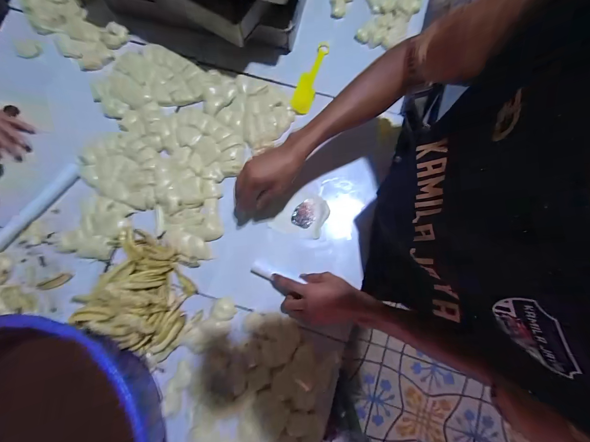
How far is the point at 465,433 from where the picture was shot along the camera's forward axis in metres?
1.224

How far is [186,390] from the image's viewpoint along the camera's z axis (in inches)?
17.80

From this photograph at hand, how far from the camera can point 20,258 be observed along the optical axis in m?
0.513

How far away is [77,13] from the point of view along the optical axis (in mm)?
619

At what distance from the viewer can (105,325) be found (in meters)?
0.436

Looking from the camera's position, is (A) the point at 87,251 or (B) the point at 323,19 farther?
(B) the point at 323,19

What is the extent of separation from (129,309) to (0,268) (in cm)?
30.5

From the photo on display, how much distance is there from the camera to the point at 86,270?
0.506 m

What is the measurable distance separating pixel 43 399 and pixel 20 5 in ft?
2.978

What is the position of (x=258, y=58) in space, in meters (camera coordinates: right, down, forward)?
(-0.087, -0.386, 0.598)

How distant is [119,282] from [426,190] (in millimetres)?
529

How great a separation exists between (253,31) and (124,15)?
36.6cm

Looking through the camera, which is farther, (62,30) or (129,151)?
(62,30)

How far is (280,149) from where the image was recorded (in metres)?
0.410

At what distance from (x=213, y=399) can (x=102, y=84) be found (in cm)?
70.1

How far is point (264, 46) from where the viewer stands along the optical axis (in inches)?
22.96

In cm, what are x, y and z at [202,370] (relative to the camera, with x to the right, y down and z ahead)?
(-16.8, 27.2, 45.6)

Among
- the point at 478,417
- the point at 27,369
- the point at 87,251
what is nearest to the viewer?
the point at 27,369

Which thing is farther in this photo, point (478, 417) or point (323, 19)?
point (478, 417)

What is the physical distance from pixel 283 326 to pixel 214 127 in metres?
0.445

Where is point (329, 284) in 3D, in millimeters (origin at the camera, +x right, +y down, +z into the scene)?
(59, 109, 433)

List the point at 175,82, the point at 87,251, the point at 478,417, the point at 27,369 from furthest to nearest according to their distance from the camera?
the point at 478,417, the point at 175,82, the point at 87,251, the point at 27,369

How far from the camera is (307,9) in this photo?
0.612 m
